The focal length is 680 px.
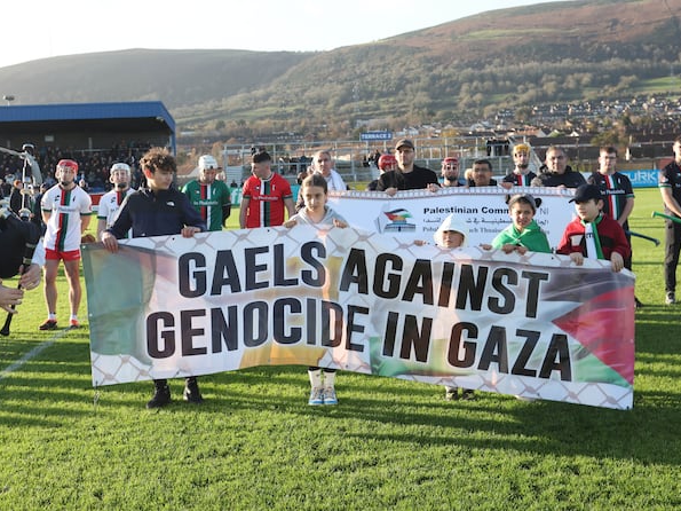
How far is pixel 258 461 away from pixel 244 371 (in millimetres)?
2077

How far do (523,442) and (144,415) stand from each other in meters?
2.81

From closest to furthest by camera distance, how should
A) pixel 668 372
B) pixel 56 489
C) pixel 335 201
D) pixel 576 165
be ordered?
pixel 56 489
pixel 668 372
pixel 335 201
pixel 576 165

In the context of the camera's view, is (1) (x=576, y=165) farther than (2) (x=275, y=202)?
Yes

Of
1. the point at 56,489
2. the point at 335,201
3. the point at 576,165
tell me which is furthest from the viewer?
the point at 576,165

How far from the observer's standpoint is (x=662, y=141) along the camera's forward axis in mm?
75406

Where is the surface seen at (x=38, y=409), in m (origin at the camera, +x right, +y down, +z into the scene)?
(-2.42, 1.23, 5.47)

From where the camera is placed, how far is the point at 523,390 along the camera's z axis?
4792 mm

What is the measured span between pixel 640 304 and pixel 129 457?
6.81 m

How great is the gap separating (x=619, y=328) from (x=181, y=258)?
10.5 ft

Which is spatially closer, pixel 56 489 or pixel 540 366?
pixel 56 489

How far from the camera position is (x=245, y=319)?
16.9 feet

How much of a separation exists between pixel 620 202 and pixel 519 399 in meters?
4.08

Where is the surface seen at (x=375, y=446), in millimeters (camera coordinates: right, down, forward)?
(235, 1263, 4519)

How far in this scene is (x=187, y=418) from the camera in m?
5.12

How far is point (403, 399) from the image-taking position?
5.46m

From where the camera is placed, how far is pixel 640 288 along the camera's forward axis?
32.5 feet

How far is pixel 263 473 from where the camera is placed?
413cm

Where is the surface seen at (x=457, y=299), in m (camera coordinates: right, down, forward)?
(0.85, 0.32, 4.93)

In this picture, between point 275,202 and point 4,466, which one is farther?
point 275,202

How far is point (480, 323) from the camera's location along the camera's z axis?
4878mm

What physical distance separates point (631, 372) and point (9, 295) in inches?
151

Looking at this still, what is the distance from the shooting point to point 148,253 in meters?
5.18
